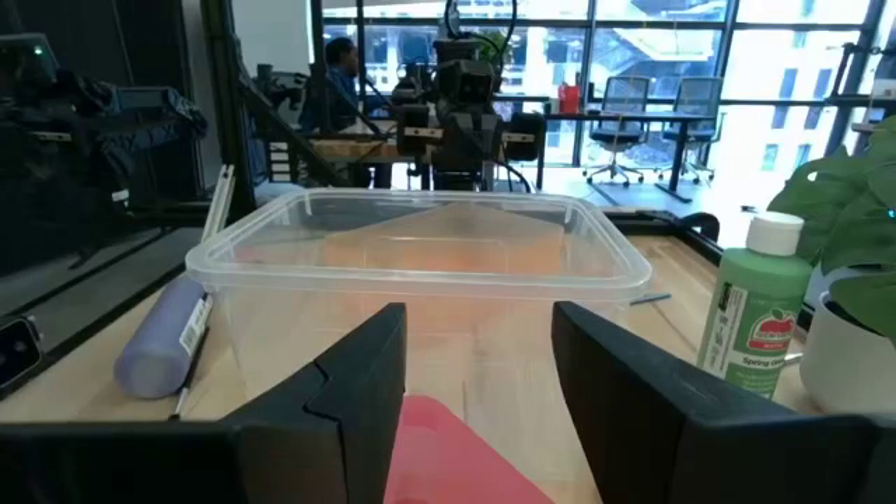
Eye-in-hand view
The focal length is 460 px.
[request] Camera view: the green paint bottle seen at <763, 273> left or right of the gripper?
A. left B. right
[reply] B. right
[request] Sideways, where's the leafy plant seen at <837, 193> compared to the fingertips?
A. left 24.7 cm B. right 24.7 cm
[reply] B. right 24.7 cm
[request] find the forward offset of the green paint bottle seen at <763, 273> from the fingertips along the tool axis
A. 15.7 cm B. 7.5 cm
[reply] A. 15.7 cm
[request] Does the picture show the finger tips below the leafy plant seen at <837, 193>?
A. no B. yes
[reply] B. yes
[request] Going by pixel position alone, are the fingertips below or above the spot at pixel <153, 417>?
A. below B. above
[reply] B. above
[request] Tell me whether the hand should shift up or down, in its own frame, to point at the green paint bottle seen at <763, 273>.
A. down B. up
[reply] A. down
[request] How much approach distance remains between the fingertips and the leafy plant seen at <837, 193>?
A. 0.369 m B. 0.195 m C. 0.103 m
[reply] B. 0.195 m
